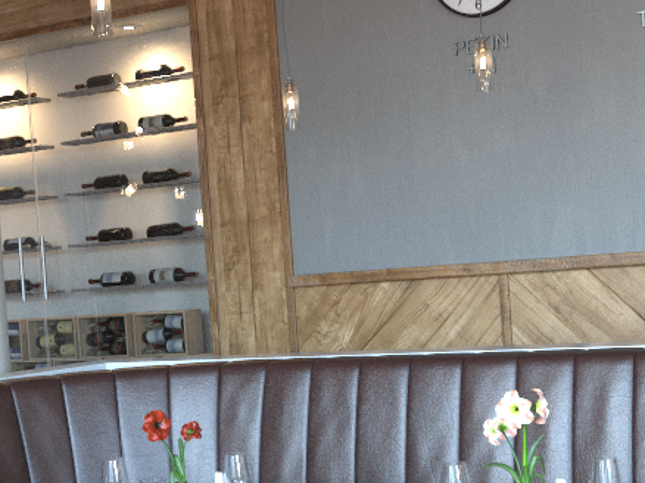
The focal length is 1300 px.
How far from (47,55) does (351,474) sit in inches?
185

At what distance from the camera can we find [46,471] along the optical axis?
5002 millimetres

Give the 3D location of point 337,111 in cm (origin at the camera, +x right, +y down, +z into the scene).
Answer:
(9, -74, 747)

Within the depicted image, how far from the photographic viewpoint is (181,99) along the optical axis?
8.07m

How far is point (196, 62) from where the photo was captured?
794 centimetres

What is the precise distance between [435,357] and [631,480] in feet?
2.86

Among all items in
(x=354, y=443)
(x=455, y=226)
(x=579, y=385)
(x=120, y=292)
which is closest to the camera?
(x=579, y=385)

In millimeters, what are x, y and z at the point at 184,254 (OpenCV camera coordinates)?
(-847, 79, 8080)

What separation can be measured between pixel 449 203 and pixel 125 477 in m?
3.66

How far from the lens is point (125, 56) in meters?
8.28

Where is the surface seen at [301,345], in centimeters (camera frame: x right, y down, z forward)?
(-12, 61, 761)

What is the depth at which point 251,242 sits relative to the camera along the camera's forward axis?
7782 mm

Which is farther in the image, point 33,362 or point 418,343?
point 33,362

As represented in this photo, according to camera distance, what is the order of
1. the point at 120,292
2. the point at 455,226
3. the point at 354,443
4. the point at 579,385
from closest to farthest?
the point at 579,385 → the point at 354,443 → the point at 455,226 → the point at 120,292

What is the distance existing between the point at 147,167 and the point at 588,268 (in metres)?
2.95

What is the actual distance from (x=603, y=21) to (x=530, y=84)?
493 millimetres

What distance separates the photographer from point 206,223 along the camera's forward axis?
7.92m

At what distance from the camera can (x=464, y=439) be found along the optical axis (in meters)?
4.63

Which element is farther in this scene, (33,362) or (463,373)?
(33,362)

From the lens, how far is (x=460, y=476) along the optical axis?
10.6 ft

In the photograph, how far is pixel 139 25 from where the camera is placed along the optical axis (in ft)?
27.0

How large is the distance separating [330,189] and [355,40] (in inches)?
33.5

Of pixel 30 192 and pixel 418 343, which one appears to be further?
pixel 30 192
